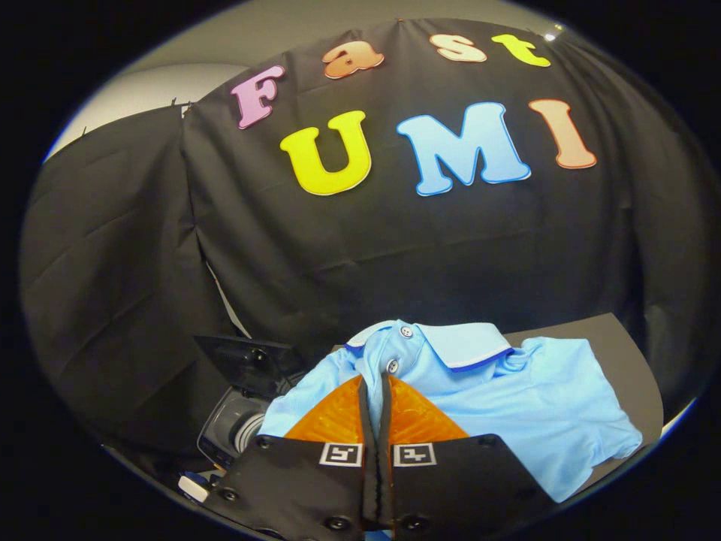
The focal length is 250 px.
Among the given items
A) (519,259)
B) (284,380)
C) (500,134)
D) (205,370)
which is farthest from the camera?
(205,370)

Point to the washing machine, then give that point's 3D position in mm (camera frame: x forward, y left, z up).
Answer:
(235, 428), at (463, 355, -479)

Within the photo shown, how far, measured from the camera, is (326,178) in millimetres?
802

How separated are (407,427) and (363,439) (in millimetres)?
20

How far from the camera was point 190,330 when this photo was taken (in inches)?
31.98

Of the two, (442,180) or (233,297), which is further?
(233,297)

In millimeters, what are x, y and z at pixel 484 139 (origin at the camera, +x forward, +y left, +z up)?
(562, -355, 455)

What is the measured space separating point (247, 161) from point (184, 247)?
0.478 m

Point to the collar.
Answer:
(460, 346)

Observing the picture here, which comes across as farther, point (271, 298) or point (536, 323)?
point (271, 298)

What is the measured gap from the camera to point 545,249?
2.054ft

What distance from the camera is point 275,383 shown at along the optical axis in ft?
1.431

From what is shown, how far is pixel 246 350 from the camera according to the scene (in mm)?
423

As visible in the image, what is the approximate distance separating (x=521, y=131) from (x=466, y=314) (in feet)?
2.476

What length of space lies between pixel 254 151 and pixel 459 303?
1.030 meters

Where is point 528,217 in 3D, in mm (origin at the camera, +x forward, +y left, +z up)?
(613, -509, 195)

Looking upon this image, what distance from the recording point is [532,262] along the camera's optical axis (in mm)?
663

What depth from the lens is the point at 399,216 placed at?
0.782 meters

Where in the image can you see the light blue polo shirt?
[532, 406]

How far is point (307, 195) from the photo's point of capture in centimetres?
83.8
